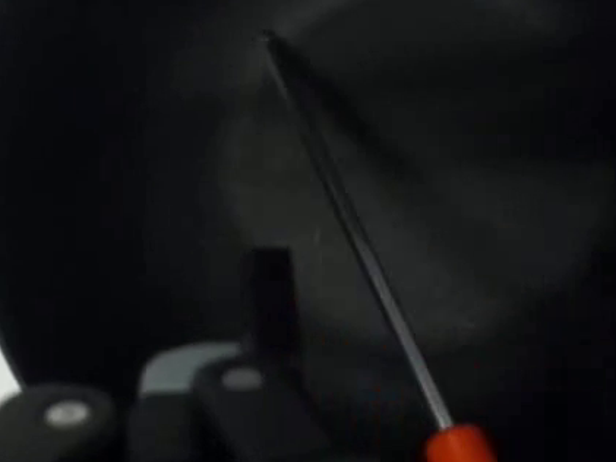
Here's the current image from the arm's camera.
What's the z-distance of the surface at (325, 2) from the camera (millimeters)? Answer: About 281 mm.
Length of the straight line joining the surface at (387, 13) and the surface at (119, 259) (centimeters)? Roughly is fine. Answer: approx 9 cm
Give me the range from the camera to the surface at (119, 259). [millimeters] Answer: It's 282 mm away.
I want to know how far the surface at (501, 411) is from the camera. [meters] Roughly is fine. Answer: The camera is 0.26 m from the surface at (501, 411).
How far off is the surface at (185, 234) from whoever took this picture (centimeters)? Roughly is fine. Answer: Around 29 cm.
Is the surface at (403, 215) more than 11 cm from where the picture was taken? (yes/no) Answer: Yes.
